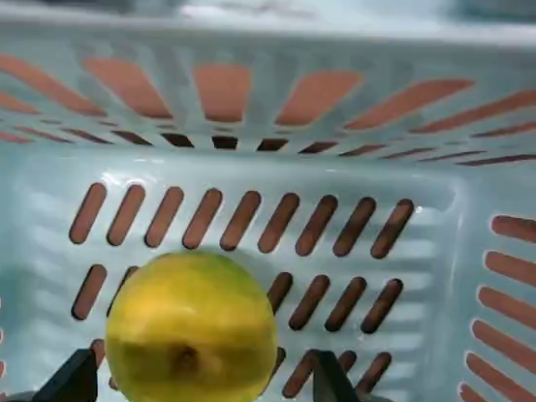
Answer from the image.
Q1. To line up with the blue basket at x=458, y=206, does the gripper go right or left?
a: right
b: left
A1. a

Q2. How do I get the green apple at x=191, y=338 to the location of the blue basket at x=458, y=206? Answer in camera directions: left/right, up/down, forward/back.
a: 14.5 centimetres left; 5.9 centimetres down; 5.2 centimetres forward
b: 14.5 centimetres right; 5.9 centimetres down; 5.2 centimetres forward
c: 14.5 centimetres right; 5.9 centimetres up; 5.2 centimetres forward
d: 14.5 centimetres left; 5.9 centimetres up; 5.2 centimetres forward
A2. c

